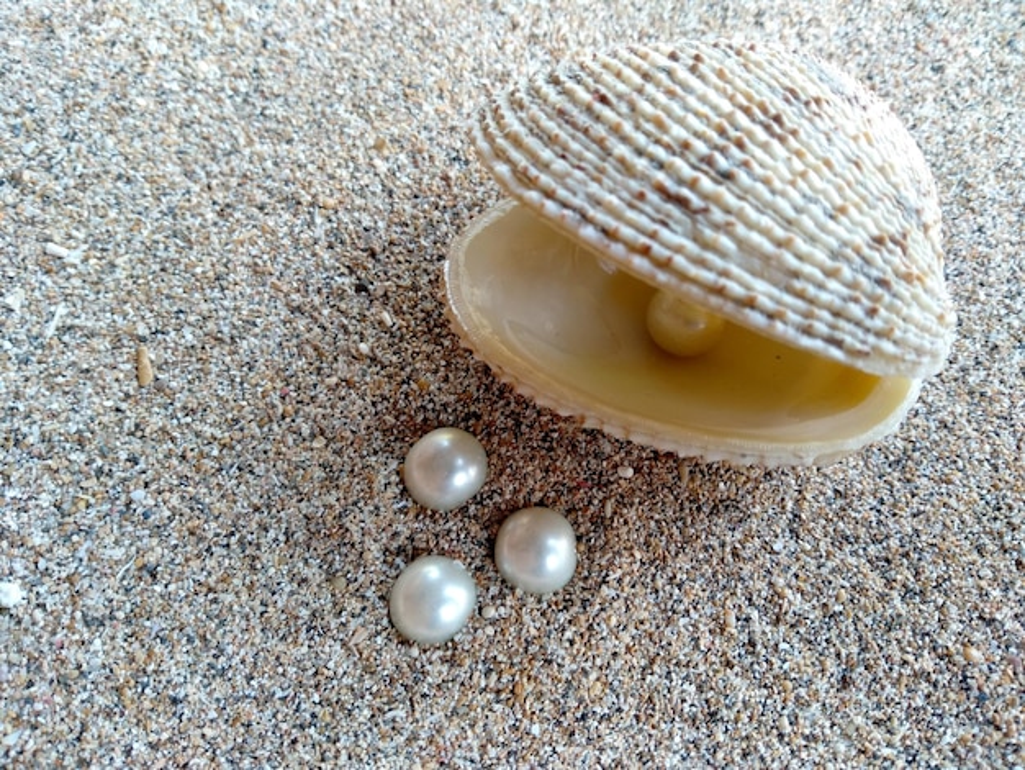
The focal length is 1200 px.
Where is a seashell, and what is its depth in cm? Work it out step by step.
Location: (706, 254)
Endpoints: (500, 205), (952, 318)
Size in the image = √((952 - 500)² + (318 - 205)²) = 466 px
Physical size ≈ 5.0 cm
Depth = focal length · physical size / size in the image = 1200 · 5.0 / 466 = 12.9 cm
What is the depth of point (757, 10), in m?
0.18
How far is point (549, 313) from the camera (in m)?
0.15
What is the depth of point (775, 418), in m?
0.14
